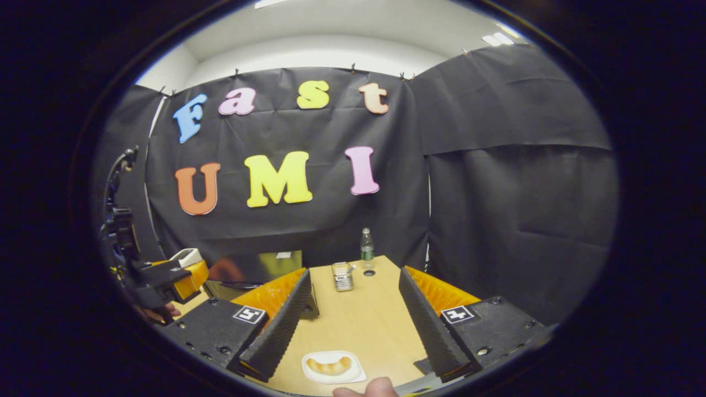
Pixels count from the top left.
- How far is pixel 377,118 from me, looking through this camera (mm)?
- Its depth is about 1036mm.
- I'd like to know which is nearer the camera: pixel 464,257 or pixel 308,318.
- pixel 308,318
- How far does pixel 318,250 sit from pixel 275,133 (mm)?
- The distance is about 797mm.
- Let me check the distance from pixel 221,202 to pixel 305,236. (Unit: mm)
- About 543mm, straight-line.
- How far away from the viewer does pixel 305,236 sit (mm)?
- It's about 937mm away.
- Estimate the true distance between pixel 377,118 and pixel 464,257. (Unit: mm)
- Just about 1118mm.
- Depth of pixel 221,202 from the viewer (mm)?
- That's 783mm.
